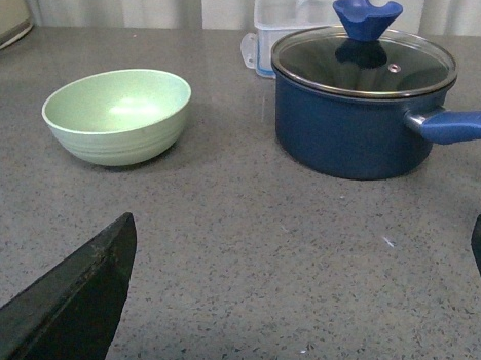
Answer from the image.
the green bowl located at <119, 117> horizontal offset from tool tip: Left 16.4 centimetres
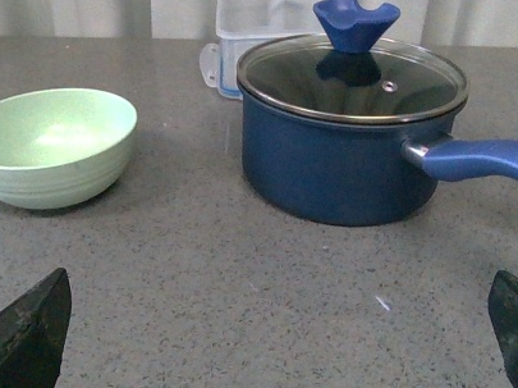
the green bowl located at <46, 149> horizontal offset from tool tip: Left 16.7 centimetres
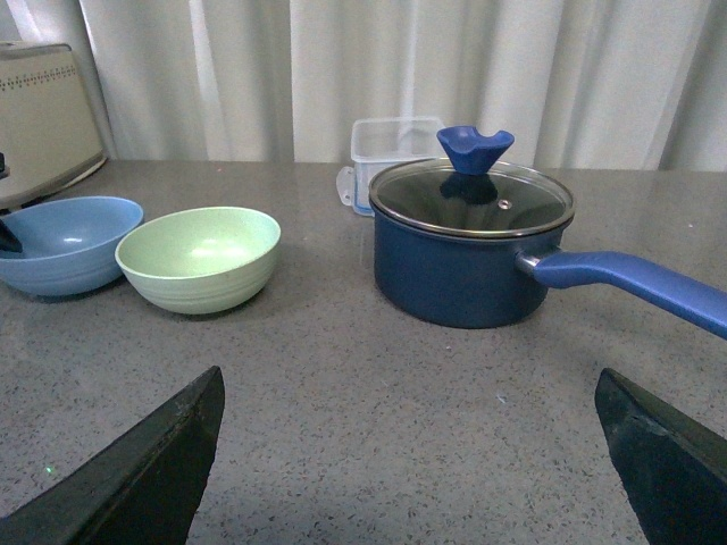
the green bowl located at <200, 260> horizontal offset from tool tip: Left 16.9 centimetres
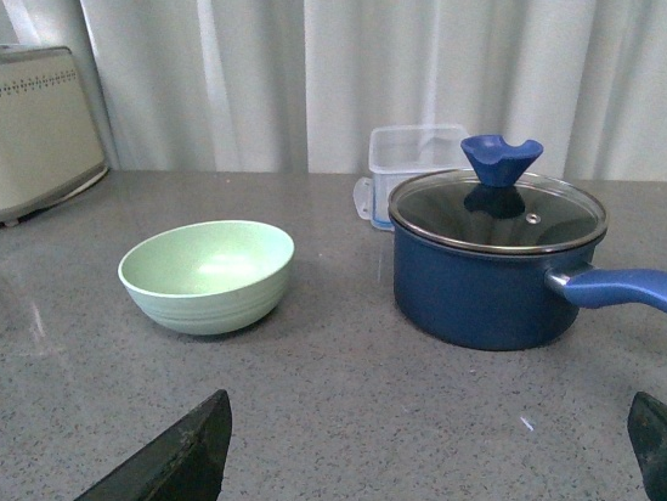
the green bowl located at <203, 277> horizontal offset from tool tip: Left 17.1 centimetres
